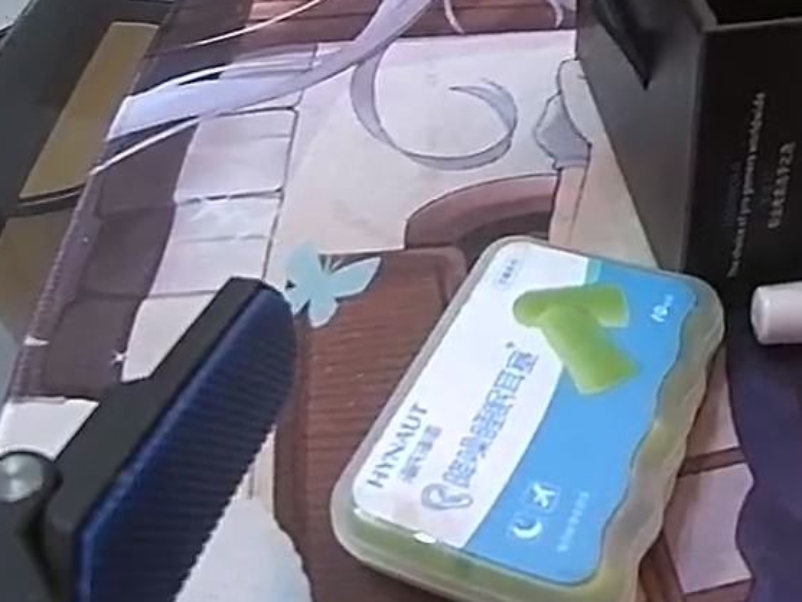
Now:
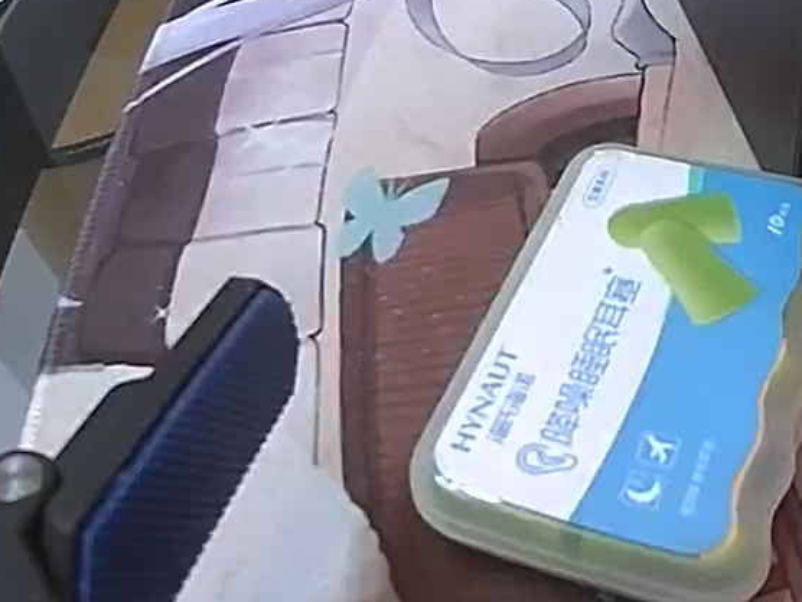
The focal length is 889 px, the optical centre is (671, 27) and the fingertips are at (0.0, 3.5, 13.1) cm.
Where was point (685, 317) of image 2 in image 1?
[572, 387]
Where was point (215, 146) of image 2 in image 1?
[173, 213]
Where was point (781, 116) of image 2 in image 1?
[671, 220]
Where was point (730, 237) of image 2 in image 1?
[618, 322]
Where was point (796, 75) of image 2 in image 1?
[683, 186]
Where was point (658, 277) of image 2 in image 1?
[552, 353]
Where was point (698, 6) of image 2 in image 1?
[613, 115]
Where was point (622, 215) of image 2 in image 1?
[525, 298]
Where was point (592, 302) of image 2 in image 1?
[494, 370]
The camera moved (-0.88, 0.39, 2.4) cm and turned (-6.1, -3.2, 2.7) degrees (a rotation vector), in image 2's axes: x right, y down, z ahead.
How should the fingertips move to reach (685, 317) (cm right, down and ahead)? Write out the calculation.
Match in image 1: (572, 387)
Lens distortion: too large to triangulate
Depth ≈ 13.6 cm
Right of the camera ≈ 0.2 cm
Down from the camera ≈ 4.6 cm
From the fingertips = (right, down, depth) - fingertips = (0.2, 4.6, 13.6) - (0.0, 3.5, 13.1) = (0.2, 1.1, 0.5) cm
If I closed now, would that point be between the fingertips? maybe
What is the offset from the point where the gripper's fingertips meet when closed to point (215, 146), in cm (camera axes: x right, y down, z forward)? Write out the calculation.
Match in image 1: (173, 213)
Lens distortion: too large to triangulate
Depth ≈ 19.2 cm
Right of the camera ≈ -11.0 cm
Down from the camera ≈ 2.9 cm
From the fingertips = (right, down, depth) - fingertips = (-11.0, 2.9, 19.2) - (0.0, 3.5, 13.1) = (-11.0, -0.6, 6.1) cm
If I closed now, would that point be between the fingertips? no
